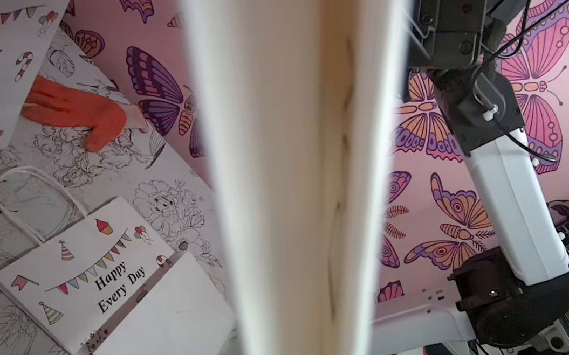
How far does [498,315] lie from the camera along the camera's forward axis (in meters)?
0.384

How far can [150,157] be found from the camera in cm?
72.1

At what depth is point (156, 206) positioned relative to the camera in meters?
0.658

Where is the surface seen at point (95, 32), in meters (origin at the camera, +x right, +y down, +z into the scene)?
(-0.388, -0.283, 0.795)

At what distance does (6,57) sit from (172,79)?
365 millimetres

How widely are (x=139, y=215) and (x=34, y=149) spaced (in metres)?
0.168

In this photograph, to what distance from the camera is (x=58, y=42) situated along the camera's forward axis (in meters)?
0.741

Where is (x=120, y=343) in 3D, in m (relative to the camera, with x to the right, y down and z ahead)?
(-0.194, 0.186, 0.456)

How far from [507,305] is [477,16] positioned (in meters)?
0.302

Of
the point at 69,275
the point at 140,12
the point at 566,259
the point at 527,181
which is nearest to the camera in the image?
the point at 527,181

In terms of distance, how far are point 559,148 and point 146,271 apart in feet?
2.359

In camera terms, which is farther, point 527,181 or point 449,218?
point 449,218

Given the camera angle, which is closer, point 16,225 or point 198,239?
point 16,225

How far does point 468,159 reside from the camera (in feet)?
1.066

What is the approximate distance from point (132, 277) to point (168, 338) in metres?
0.099

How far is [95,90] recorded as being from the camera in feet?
2.383

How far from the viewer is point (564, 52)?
0.562 m

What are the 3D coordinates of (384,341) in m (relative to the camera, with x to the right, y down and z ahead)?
(0.132, 0.201, 0.467)

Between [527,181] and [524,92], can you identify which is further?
[524,92]

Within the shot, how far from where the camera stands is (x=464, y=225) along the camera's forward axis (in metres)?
0.710

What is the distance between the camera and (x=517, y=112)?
30.3 cm

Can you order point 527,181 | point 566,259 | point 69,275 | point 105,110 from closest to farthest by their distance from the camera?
point 527,181, point 566,259, point 69,275, point 105,110

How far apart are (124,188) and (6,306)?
23.8 centimetres
